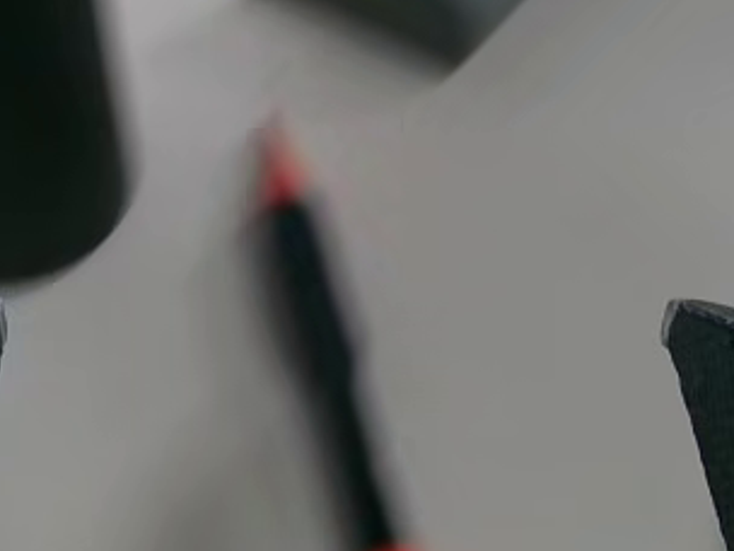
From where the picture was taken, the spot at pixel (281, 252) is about 21 cm away.
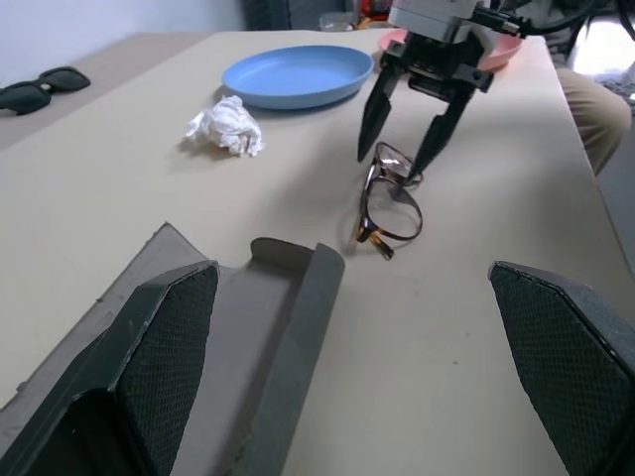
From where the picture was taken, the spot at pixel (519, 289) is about 9 cm away.
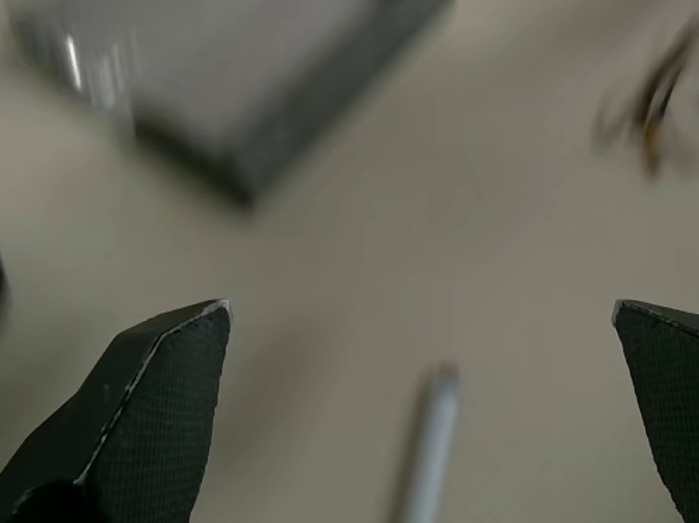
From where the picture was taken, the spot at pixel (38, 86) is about 24 cm away.
